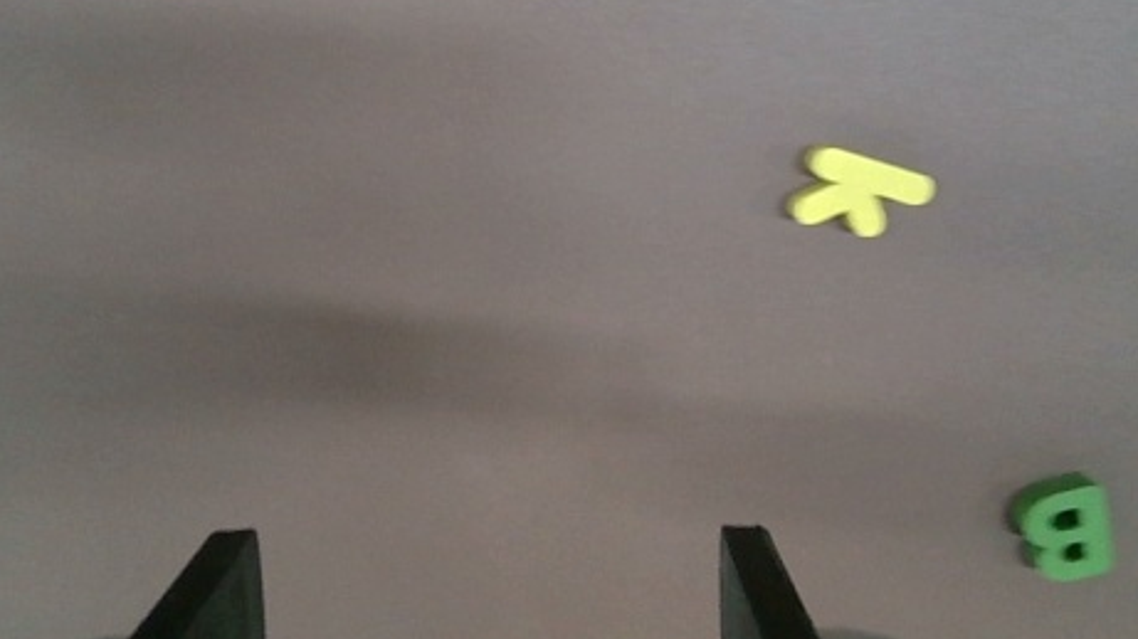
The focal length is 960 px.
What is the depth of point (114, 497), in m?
0.275
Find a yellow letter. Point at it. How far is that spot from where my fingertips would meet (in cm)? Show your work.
Where the fingertips would meet: at (490, 556), depth ≈ 16.4 cm
Yellow letter: at (862, 193), depth ≈ 25.7 cm
Forward = object depth - fingertip depth = 25.7 - 16.4 = 9.3 cm
Right of the fingertips ≈ 9.4 cm
Down from the fingertips ≈ -6.4 cm
Straight-line distance = sqrt(forward^2 + right^2 + down^2) = sqrt(9.3^2 + 9.4^2 + (-6.4)^2) = 14.7 cm
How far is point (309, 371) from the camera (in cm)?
26.9
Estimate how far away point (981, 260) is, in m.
0.271
